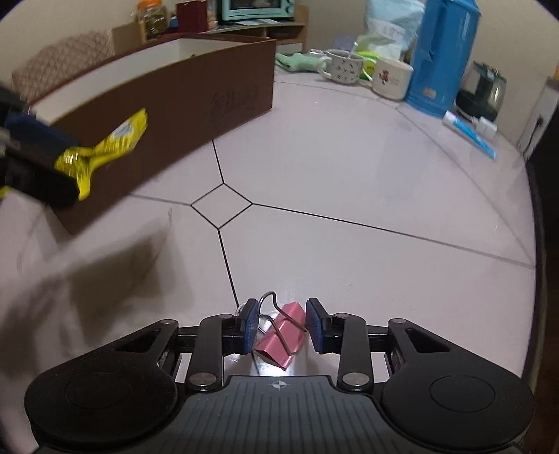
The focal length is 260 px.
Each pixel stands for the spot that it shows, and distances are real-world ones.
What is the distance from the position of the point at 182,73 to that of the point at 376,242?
258mm

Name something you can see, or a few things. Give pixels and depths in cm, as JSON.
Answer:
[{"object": "box", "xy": [175, 91], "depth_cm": 22.0}, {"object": "pink binder clip", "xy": [283, 335], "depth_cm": 17.2}, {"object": "packet", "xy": [105, 150], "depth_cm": 10.3}]

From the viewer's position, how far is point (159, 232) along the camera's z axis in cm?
22.5

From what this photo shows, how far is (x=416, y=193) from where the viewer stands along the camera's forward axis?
11.02 inches

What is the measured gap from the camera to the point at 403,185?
0.286 m

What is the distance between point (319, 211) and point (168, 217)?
0.148 meters

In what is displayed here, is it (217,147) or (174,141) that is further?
(217,147)

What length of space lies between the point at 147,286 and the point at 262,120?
0.282 m

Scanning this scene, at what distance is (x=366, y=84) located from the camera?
49.1 cm

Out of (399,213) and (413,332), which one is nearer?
(413,332)

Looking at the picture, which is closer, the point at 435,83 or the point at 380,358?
the point at 380,358

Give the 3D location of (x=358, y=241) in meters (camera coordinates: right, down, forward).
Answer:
(0.074, -0.001, 0.232)

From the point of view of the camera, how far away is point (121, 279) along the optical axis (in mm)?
194

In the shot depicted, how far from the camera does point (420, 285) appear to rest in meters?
0.208

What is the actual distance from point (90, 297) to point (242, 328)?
168 millimetres

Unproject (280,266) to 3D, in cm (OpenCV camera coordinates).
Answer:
(0.2, 1.9, 21.3)

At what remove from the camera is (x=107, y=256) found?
0.676ft

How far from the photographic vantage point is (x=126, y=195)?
25.1cm
